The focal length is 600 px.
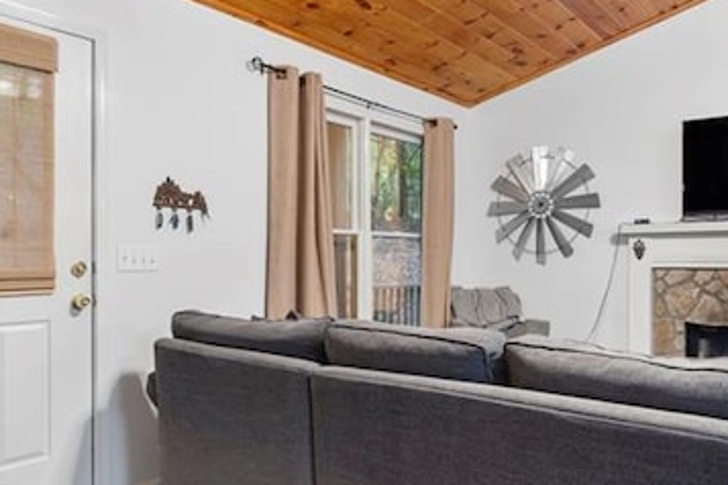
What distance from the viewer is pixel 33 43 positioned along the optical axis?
7.54 ft

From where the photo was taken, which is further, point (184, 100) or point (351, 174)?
point (351, 174)

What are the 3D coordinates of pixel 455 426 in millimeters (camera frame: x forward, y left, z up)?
(1452, -226, -453)

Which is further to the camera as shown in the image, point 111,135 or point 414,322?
point 414,322

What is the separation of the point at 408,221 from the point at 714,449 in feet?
11.0

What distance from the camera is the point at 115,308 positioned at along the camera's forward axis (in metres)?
2.54

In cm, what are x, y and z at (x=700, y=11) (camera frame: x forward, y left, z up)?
(384, -219, 150)

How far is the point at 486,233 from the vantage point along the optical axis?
474 centimetres

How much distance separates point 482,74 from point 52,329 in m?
3.26

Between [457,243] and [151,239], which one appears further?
[457,243]

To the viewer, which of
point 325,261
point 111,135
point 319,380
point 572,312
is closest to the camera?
point 319,380

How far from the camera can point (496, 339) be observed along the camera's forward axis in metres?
1.56

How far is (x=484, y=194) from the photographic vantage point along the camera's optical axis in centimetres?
478

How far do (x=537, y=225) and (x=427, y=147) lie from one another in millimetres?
1011

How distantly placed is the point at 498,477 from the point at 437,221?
3.05 m

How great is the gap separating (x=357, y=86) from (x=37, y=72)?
198 centimetres

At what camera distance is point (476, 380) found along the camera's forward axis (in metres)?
1.53

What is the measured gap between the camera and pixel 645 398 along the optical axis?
4.20 feet

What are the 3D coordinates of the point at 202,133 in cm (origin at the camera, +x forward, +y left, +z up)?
(290, 77, 52)

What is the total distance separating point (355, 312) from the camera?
3887 millimetres

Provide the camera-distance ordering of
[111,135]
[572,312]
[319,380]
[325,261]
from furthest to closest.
[572,312] > [325,261] > [111,135] > [319,380]

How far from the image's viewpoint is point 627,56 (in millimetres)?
4108

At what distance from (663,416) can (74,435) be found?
2189mm
